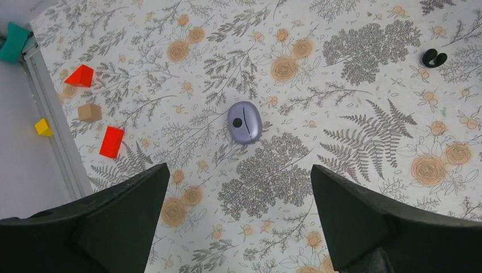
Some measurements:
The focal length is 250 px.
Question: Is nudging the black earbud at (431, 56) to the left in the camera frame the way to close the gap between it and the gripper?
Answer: Yes

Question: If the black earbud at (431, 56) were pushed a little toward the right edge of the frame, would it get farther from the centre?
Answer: Yes

